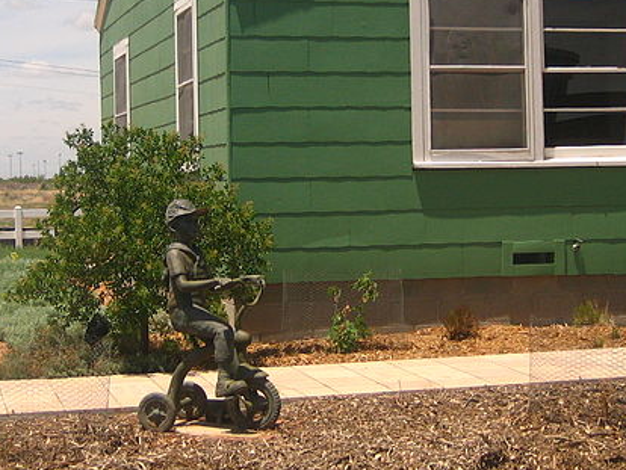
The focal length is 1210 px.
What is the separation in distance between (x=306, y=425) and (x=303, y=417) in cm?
22

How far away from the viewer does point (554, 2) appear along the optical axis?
11019 mm

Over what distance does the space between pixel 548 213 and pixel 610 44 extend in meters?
1.72

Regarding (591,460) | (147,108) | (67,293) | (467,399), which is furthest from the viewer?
(147,108)

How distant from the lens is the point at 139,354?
31.0 ft

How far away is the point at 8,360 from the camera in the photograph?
9366 mm

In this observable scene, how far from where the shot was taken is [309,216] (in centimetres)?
1036

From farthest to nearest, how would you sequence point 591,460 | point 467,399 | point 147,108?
point 147,108 > point 467,399 > point 591,460

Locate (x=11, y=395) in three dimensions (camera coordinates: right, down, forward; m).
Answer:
(-2.08, 1.10, 8.36)

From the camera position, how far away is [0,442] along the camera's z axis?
638cm

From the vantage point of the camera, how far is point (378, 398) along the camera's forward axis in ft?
26.1

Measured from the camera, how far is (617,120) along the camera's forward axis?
444 inches

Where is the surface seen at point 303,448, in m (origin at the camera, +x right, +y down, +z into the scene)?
(-0.05, 1.14, 6.50)

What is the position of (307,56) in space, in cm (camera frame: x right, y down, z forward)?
(-5, -153, 1032)

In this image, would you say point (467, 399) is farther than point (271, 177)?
No

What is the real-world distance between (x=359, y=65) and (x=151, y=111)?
4.18m

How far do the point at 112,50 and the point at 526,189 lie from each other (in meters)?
7.83

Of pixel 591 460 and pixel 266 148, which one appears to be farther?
pixel 266 148

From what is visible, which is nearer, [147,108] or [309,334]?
[309,334]

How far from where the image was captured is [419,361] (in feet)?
31.3

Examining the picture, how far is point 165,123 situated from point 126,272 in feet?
14.1

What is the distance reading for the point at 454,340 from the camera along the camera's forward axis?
10.4 meters

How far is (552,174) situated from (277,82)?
2660mm
